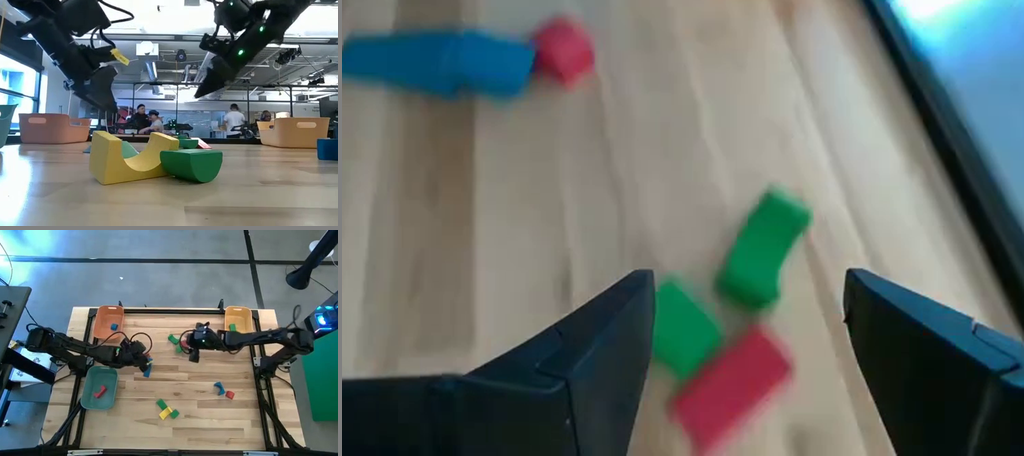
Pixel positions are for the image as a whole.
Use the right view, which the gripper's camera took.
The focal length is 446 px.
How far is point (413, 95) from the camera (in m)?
0.240
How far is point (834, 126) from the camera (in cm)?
32.7
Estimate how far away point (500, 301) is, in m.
0.206
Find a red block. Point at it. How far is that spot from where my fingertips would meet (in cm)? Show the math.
Where the fingertips would meet: at (755, 288), depth ≈ 10.9 cm
Red block: at (732, 373), depth ≈ 20.6 cm
Forward = object depth − fingertip depth = 20.6 − 10.9 = 9.7 cm
Right of the fingertips ≈ -0.2 cm
Down from the fingertips ≈ 5.6 cm
Distance = √(forward² + right² + down²) = √(9.7² + (-0.2)² + 5.6²) = 11.2 cm
